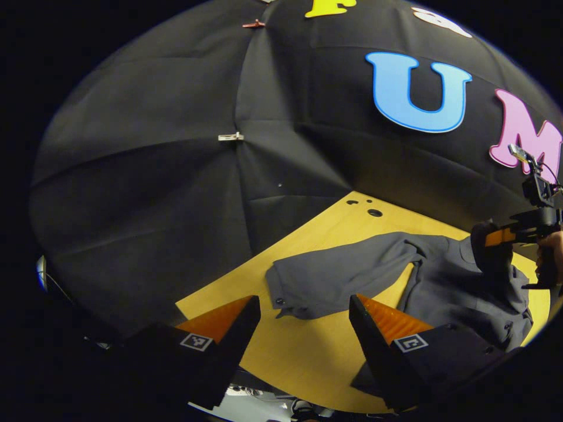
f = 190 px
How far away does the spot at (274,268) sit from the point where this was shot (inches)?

13.6

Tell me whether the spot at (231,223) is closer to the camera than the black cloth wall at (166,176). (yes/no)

no

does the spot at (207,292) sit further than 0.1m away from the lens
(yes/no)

yes

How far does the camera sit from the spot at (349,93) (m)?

0.478

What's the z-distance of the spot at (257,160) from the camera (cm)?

70.8

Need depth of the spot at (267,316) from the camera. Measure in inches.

10.2

